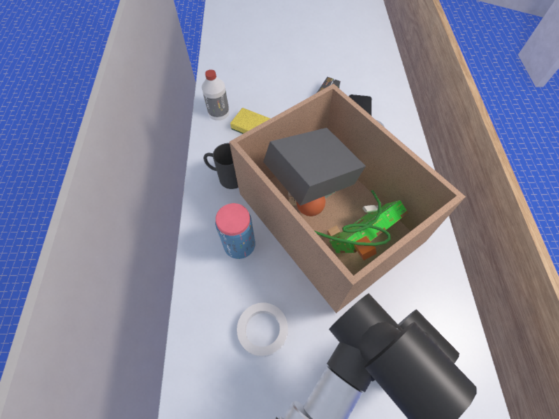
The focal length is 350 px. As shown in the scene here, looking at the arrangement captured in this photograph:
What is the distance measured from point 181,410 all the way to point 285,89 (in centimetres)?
94.4

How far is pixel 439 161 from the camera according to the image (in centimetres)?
114.8

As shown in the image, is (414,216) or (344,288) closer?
(344,288)

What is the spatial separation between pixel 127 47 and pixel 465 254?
125.8cm

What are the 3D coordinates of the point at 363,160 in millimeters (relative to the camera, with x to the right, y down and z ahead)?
(217, -125, 905)

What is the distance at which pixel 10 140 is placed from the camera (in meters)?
2.24

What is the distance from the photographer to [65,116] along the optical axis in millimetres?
2331

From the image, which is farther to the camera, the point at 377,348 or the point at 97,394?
the point at 97,394

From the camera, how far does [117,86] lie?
43.23 inches

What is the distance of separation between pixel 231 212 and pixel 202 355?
0.32 metres

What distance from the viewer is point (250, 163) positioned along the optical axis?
740 mm

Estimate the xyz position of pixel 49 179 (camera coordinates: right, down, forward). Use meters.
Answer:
(-1.363, -0.176, 2.089)

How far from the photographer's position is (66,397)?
787 mm

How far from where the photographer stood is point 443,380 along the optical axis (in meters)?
0.38

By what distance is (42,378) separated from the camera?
70.9 cm

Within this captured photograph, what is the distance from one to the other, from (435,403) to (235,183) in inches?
27.50

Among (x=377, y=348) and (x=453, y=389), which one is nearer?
(x=453, y=389)

